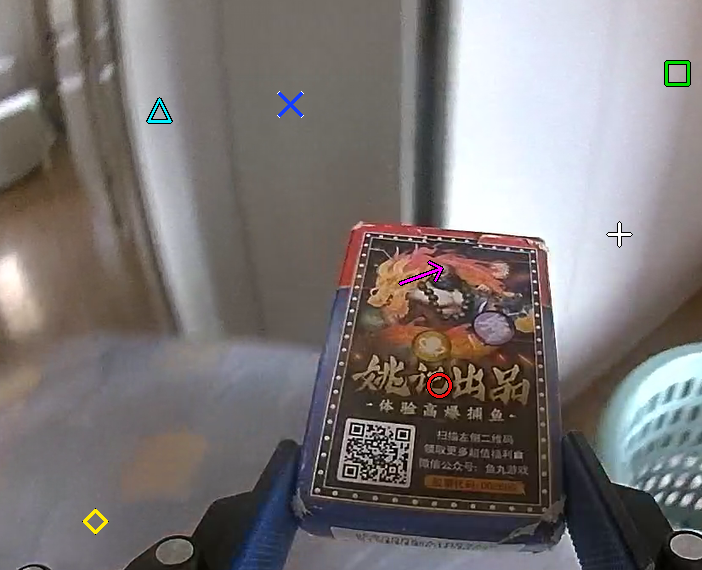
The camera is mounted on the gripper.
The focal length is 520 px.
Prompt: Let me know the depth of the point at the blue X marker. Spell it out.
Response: seventy-four centimetres

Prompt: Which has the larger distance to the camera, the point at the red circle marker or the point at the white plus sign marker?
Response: the point at the white plus sign marker

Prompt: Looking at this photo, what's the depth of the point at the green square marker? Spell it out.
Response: seventy-nine centimetres

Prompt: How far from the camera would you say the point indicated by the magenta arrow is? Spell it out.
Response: thirteen centimetres

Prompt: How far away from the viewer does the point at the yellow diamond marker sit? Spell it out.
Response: twenty-four centimetres

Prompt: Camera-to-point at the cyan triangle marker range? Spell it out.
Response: eighty-seven centimetres

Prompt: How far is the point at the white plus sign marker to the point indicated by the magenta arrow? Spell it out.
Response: ninety-three centimetres

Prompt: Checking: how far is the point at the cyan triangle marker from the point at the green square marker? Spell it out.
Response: ninety-six centimetres

